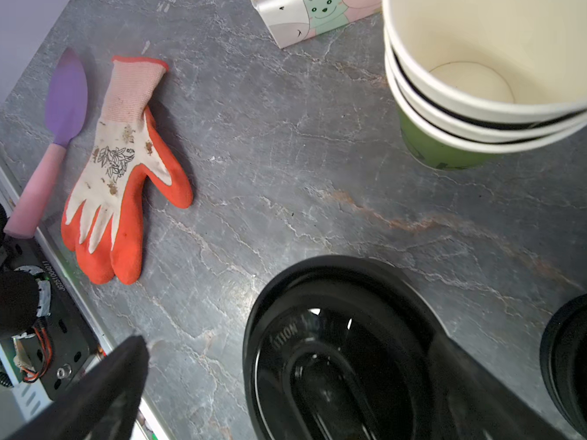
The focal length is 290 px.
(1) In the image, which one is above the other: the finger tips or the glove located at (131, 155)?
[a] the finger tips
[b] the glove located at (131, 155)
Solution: [b] the glove located at (131, 155)
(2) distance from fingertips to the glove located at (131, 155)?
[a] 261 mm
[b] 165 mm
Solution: [a] 261 mm
